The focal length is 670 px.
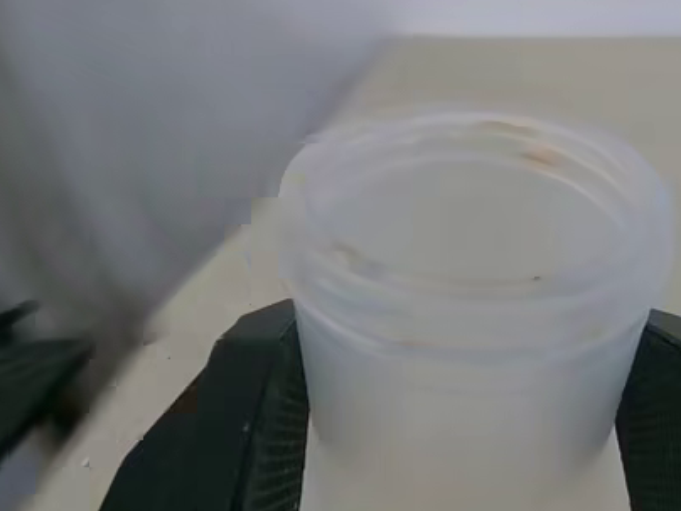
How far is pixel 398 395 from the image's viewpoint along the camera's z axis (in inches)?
2.89

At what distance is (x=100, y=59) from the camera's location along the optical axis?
0.853 m

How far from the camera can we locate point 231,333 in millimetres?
84

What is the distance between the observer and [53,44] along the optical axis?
0.865 m

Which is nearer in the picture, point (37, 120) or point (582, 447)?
point (582, 447)

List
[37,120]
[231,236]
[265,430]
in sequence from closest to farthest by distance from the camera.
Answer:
[265,430] → [231,236] → [37,120]

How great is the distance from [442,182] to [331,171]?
16mm

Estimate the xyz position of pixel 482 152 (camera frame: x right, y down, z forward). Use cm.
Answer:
(2.0, -1.5, 9.3)

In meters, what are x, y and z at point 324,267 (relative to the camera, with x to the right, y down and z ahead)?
(-0.002, 0.001, 0.072)

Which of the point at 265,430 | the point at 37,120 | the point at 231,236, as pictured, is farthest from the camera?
the point at 37,120

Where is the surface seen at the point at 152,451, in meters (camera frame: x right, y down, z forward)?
(-0.018, 0.019, 0.065)

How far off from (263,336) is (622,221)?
4.6 centimetres

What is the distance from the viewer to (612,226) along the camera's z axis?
0.079 m

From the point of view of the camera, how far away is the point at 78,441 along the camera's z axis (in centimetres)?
25.1

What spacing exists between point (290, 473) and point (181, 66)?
813mm

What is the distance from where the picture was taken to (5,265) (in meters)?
1.035

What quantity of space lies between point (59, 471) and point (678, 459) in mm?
223

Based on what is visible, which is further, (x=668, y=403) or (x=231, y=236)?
(x=231, y=236)

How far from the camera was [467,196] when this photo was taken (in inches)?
3.59

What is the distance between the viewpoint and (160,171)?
898 mm

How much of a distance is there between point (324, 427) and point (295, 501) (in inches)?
0.41

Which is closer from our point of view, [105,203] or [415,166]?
[415,166]

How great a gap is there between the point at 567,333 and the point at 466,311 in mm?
11
